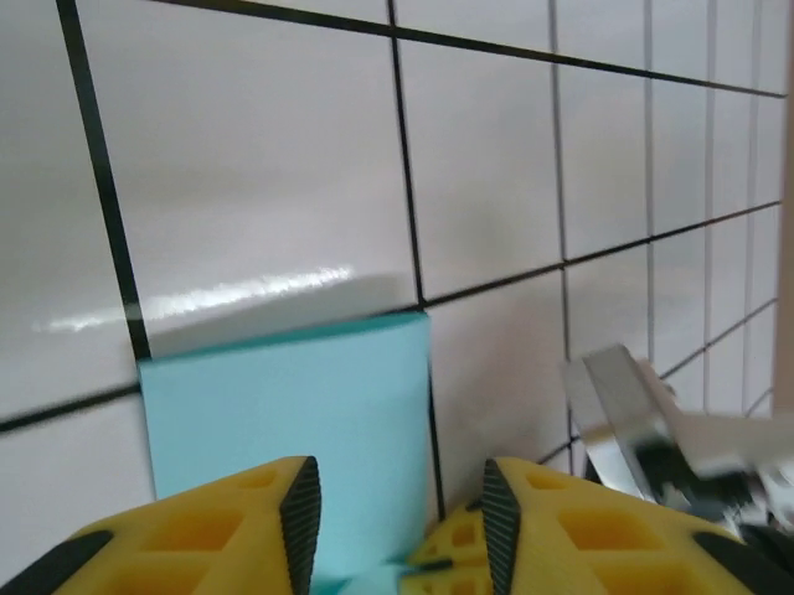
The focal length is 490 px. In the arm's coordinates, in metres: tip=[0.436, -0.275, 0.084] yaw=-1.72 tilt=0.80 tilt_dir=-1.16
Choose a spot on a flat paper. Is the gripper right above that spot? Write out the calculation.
Flat paper: at (285, 409)
Where the gripper would land: (246, 401)
Gap right in the picture ≈ 0.013 m
Gap up in the picture ≈ -0.005 m
Picture right, in the arm's axes = (cos(yaw), sin(yaw)) = (cos(-1.72), sin(-1.72)) = (-0.149, -0.989)
Picture up, in the arm's axes = (-sin(yaw), cos(yaw)) = (0.989, -0.149)
Move = gap right * picture right + gap up * picture up = 0.013 * (-0.149, -0.989) + (-0.005) * (0.989, -0.149) = (-0.007, -0.012) m
New position = tip + move = (0.436, -0.275) + (-0.007, -0.012) = (0.429, -0.287) m
Distance to move = sqrt((-0.007)^2 + (-0.012)^2) = 0.014 m
Lined up (within 0.02 m)? 0.014 < 0.02, so yes
